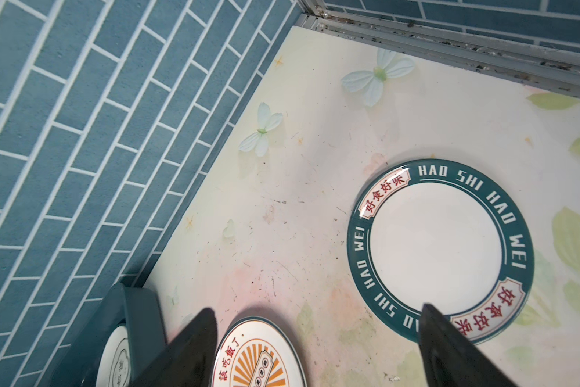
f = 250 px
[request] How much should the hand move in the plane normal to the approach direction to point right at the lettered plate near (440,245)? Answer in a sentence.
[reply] Move the gripper 0.144m right and 0.100m down.
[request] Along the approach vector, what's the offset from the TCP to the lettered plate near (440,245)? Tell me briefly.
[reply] 0.152m in the pointing direction.
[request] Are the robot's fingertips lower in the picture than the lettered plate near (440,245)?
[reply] Yes.
